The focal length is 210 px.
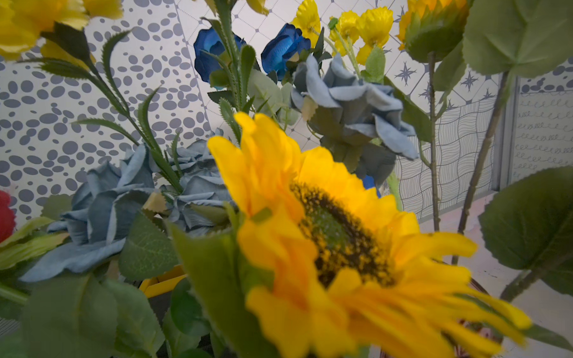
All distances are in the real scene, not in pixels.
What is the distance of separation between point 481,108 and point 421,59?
554mm

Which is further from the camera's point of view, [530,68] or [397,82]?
[397,82]

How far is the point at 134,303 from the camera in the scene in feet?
0.403

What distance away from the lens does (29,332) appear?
0.080m

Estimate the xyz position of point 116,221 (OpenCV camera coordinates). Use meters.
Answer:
(-0.087, 0.020, 0.108)

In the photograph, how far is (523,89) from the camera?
0.585 metres

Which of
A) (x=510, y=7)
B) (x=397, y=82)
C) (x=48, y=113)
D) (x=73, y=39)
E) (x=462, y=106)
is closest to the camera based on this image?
(x=73, y=39)

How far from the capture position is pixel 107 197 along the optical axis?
105mm

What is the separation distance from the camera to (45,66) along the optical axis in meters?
0.119

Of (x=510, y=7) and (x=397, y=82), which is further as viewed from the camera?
(x=397, y=82)

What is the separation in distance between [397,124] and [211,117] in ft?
1.277

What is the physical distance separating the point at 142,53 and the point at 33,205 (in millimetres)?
327

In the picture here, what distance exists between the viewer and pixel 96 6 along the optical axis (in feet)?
0.380

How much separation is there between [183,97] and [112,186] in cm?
34.2

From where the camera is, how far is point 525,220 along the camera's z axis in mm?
148

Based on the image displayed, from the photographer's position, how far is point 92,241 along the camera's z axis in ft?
0.347

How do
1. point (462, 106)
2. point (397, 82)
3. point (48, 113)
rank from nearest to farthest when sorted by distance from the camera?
point (48, 113)
point (397, 82)
point (462, 106)

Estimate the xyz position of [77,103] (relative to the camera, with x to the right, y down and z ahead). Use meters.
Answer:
(-0.367, -0.125, 0.359)

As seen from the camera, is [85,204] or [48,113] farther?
[48,113]

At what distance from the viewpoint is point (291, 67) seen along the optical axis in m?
0.258

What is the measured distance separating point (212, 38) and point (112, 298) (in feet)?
0.725

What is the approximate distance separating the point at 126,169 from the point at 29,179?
1.447 ft

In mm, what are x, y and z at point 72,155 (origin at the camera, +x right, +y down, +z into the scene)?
(-390, -41, 376)
